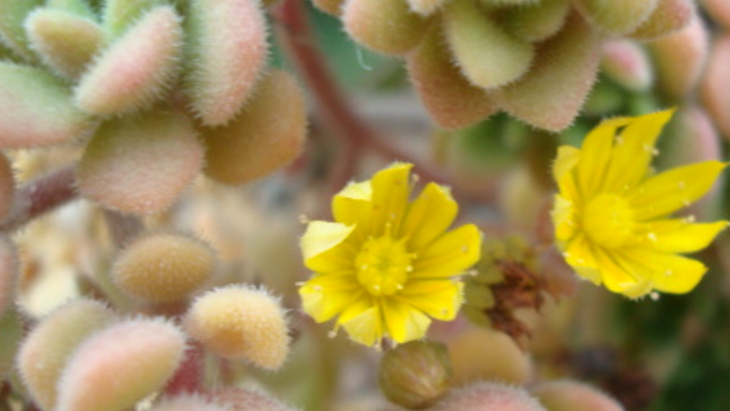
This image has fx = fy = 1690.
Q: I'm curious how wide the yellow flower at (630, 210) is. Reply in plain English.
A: That'd be about 1.2 centimeters.
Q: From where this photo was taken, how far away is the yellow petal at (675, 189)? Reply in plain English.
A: It's roughly 11.8 centimeters from the lens.
